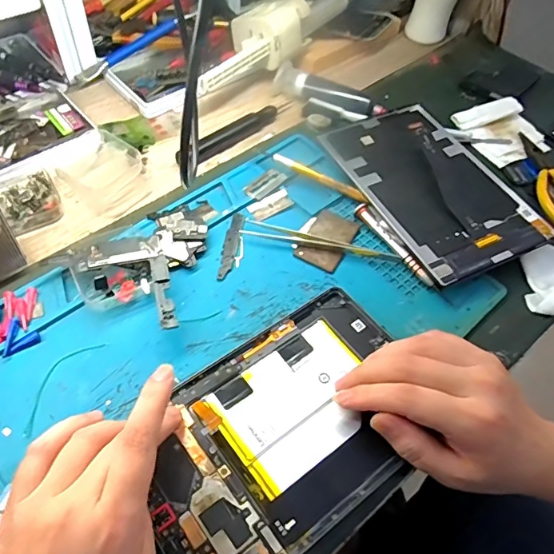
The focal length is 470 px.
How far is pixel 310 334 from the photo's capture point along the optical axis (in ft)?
1.143

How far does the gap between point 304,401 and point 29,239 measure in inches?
10.40

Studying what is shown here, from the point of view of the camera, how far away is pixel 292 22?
1.647 ft

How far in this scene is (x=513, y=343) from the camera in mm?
365

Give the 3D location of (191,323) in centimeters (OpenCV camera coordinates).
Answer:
(-6.5, 3.5, 35.1)

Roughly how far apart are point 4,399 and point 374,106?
1.405ft

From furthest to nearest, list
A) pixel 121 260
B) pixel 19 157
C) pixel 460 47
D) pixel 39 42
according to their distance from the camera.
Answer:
1. pixel 460 47
2. pixel 39 42
3. pixel 19 157
4. pixel 121 260

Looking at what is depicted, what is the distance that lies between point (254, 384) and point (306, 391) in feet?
0.118

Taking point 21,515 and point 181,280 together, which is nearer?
point 21,515

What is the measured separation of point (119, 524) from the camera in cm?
21.2

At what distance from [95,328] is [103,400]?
55 mm

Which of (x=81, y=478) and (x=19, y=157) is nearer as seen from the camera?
(x=81, y=478)

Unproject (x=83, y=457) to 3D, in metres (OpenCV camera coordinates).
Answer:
(-0.101, 0.094, 0.238)

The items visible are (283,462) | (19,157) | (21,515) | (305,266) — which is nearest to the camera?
(21,515)

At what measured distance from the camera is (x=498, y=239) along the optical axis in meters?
0.397

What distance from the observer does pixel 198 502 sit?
27.4 centimetres

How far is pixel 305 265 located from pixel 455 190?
151 millimetres

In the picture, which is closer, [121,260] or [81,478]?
[81,478]

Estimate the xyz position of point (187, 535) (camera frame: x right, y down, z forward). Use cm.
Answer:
(-5.2, 14.9, 26.3)

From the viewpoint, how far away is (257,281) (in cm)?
38.0

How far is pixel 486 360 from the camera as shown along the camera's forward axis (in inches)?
11.84

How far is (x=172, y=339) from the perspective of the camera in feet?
1.111

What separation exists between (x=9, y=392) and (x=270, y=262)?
214 millimetres
